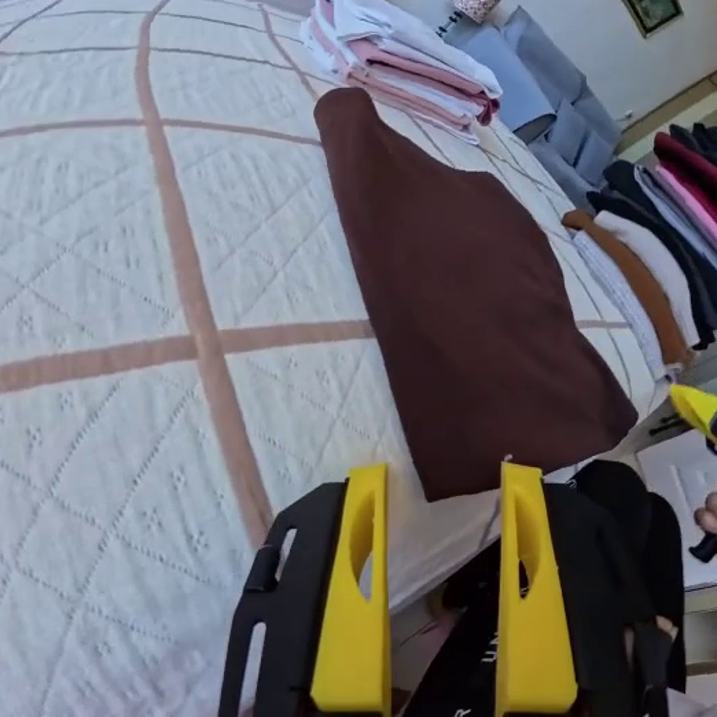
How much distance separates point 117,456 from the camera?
13.9 cm

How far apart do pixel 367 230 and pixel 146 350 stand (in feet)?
0.584

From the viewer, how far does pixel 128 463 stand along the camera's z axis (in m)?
0.140

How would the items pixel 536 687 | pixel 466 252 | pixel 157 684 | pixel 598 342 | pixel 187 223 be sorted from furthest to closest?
pixel 598 342, pixel 466 252, pixel 187 223, pixel 157 684, pixel 536 687

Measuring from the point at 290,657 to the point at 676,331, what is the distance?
837 mm

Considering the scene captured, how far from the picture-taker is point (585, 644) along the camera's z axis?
50 millimetres

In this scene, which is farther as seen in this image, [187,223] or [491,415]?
[491,415]

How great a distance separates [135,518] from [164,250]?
0.139 meters

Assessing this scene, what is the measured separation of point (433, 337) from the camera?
0.264 metres

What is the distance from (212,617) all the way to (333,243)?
0.781 feet

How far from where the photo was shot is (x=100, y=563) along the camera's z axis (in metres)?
0.116

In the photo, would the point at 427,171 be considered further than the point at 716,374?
No

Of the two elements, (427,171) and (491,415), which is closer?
(491,415)

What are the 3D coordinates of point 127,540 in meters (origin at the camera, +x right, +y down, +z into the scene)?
(-0.093, 0.062, 0.125)

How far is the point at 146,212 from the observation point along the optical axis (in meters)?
0.211

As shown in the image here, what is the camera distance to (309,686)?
0.174ft

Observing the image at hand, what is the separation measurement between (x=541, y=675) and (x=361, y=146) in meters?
0.390

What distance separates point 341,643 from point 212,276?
0.194 m

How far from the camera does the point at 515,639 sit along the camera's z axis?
0.055 metres

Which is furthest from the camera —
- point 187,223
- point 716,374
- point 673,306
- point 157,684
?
point 716,374

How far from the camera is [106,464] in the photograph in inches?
5.33

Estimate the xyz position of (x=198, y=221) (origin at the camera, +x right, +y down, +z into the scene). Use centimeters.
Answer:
(-9.6, -8.6, 22.6)

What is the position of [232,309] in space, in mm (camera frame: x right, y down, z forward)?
(-66, -28, 204)
